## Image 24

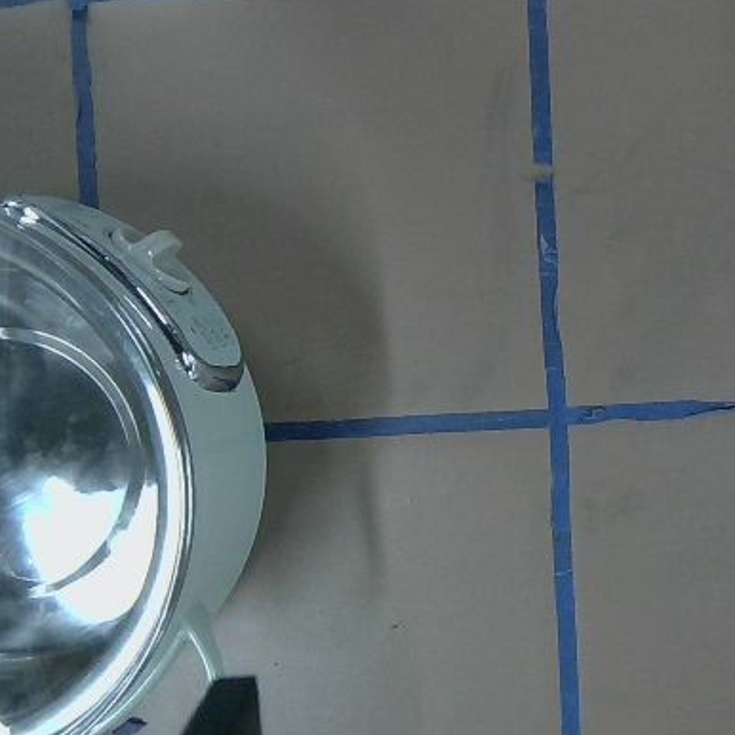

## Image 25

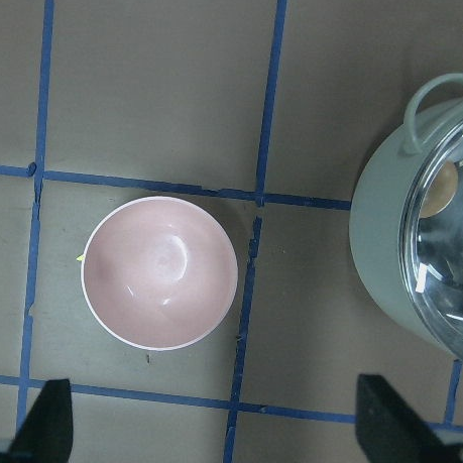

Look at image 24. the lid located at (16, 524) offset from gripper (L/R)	left 0.230 m
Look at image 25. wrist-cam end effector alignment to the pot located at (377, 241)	right 0.169 m, then up 0.013 m
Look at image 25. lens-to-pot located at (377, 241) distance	0.416 m
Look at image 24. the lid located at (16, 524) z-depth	0.432 m
